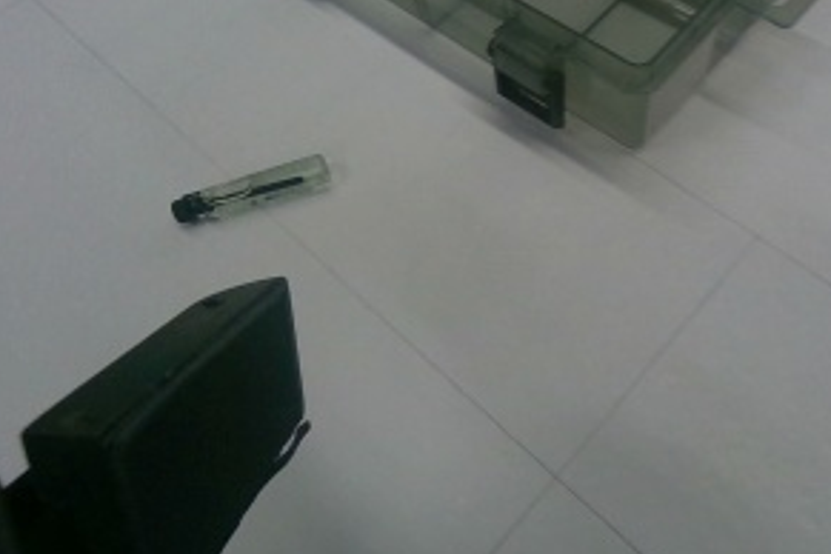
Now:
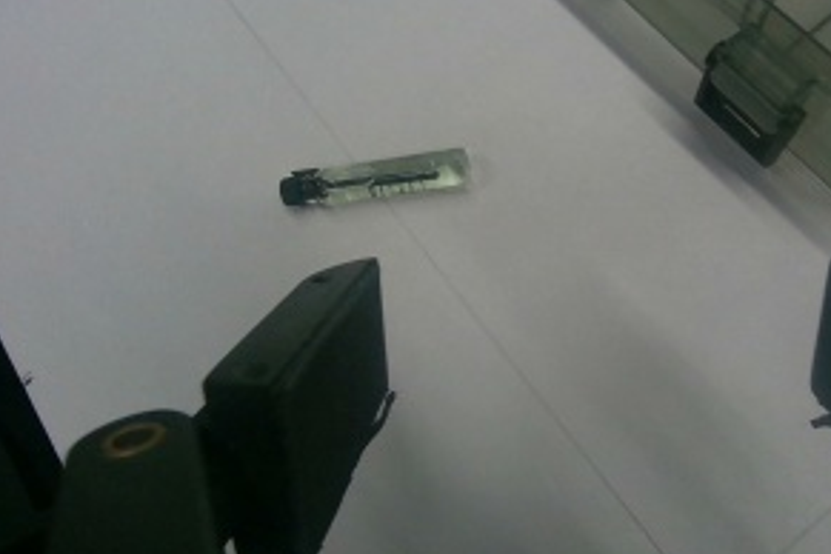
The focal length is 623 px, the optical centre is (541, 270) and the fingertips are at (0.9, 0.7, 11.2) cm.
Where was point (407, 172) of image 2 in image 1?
[277, 179]
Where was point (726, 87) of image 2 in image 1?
[508, 68]
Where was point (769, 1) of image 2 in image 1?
out of view
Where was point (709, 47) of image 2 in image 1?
[488, 42]
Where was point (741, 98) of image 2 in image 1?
[519, 75]
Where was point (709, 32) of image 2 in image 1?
[492, 35]
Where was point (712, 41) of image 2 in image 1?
[489, 38]
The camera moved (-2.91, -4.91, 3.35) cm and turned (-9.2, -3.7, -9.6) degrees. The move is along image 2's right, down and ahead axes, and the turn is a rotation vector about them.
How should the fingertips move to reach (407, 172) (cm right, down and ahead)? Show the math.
Same point in image 1: (277, 179)
Lens distortion: small
Without the rotation = (277, 179) rotated by (9.2, 3.7, 9.6) degrees = (341, 36)
Disparity in y = 36 − 172 = -136 px
Pixels from centre = 36 − 270 = -234 px
Depth = (focal length × move down − pixels from centre × move ahead) / disparity = (623 × (-4.91) − (-234) × 3.35) / (-136) = (-3058.93 − (-783.9)) / (-136) = -2275.03 / (-136) = 16.7 cm
Right of the camera = (x − centre x) × depth / focal length = (407 − 541) × 16.7 / 623 = -3.6 cm
Down from the camera = (y − centre y) × depth / focal length = (172 − 270) × 16.7 / 623 = -2.6 cm
Offset = (right, down, depth) − fingertips = (-3.6, -2.6, 16.7) − (0.9, 0.7, 11.2) = (-4.5, -3.3, 5.5) cm
Would closing now pinch that exact spot? no
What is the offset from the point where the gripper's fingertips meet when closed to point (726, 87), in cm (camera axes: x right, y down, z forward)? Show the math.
Same point in image 1: (508, 68)
Lens distortion: small
Without the rotation = (508, 68) rotated by (9.2, 3.7, 9.6) degrees = (593, -49)
Disparity in y = -49 − 87 = -136 px
Pixels from centre = -49 − 270 = -319 px
Depth = (focal length × move down − pixels from centre × move ahead) / disparity = (623 × (-4.91) − (-319) × 3.35) / (-136) = (-3058.93 − (-1068.65)) / (-136) = -1990.28 / (-136) = 14.6 cm
Right of the camera = (x − centre x) × depth / focal length = (726 − 541) × 14.6 / 623 = 4.3 cm
Down from the camera = (y − centre y) × depth / focal length = (87 − 270) × 14.6 / 623 = -4.3 cm
Offset = (right, down, depth) − fingertips = (4.3, -4.3, 14.6) − (0.9, 0.7, 11.2) = (3.4, -5.0, 3.4) cm
Would closing now pinch that exact spot? no
